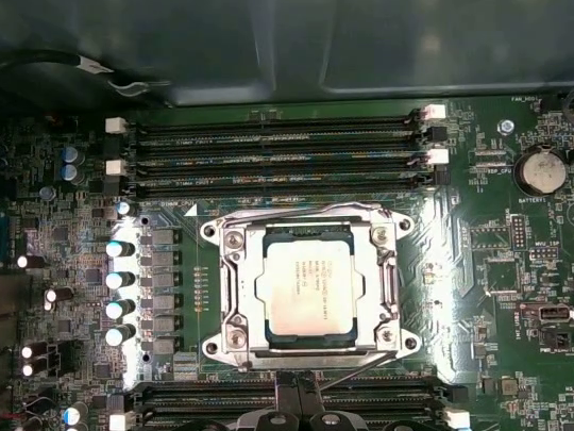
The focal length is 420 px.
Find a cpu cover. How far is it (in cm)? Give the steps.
Pixel: (233, 283)
Edge pixels: (221, 288), (397, 284)
Size in pixels = sqrt((397 - 221)**2 + (288 - 284)**2) = 176 px
Real size ~ 8.2 cm
Distance = focal length * real size / size in pixels = 420 * 8.2 / 176 = 19.6 cm
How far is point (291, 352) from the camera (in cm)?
19.4
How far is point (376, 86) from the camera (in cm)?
19.9
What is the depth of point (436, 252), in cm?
20.1
